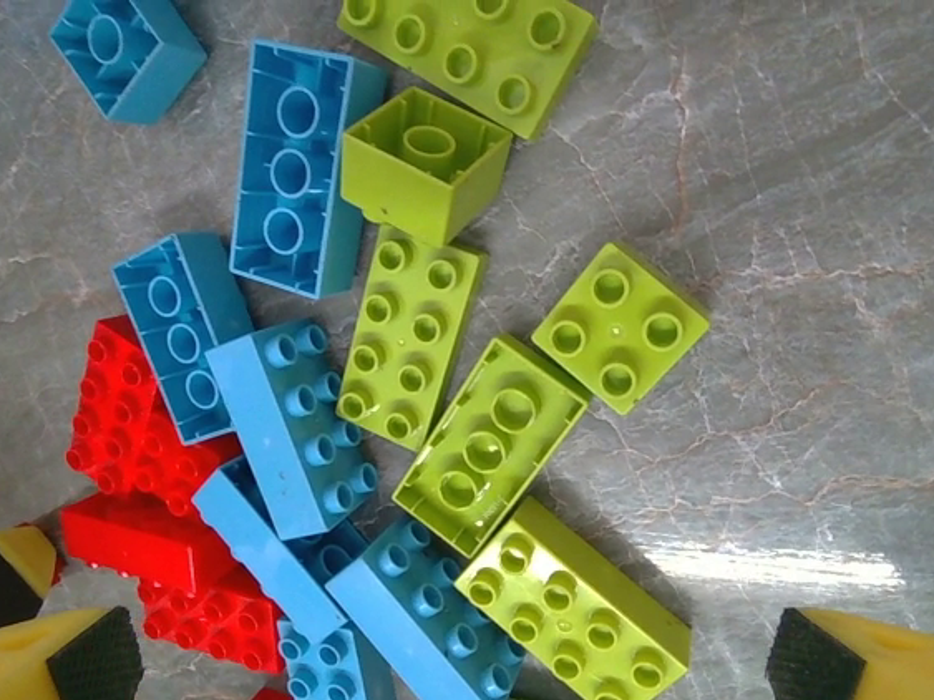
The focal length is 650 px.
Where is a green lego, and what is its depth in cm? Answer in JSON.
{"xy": [422, 286], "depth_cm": 18.7}
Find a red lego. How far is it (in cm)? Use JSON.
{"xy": [228, 621], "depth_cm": 24.1}
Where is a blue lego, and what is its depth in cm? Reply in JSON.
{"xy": [297, 233], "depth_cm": 19.3}
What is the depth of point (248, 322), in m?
0.216
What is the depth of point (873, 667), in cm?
7.2
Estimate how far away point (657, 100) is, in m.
0.160
